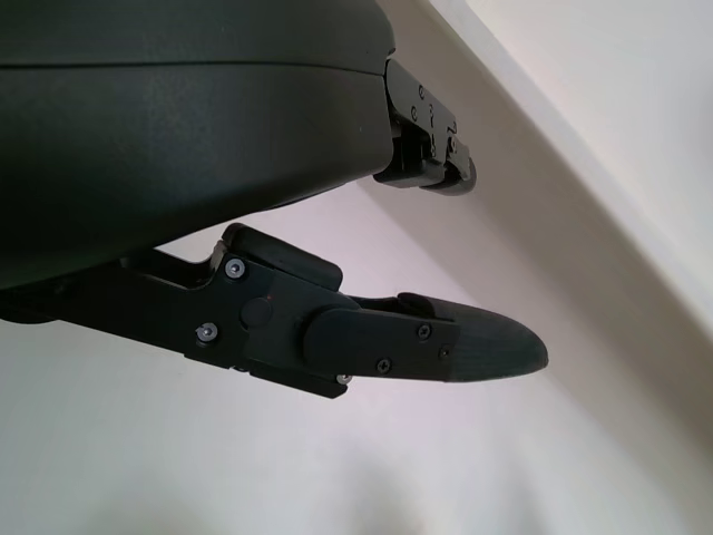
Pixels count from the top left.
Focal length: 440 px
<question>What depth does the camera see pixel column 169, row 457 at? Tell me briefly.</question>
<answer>Roughly 18.4 cm from the viewpoint.</answer>
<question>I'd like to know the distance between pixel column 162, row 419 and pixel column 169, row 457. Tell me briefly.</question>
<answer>Just about 1.7 cm.</answer>
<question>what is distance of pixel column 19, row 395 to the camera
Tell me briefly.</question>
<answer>Its depth is about 16.2 cm.</answer>
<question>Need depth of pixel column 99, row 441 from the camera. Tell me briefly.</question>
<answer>16.9 cm.</answer>
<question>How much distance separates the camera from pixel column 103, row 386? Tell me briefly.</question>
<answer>Around 18.4 cm.</answer>
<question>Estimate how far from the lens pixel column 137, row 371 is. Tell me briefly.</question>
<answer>I'd say 19.8 cm.</answer>
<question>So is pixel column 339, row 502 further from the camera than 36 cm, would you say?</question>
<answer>No</answer>
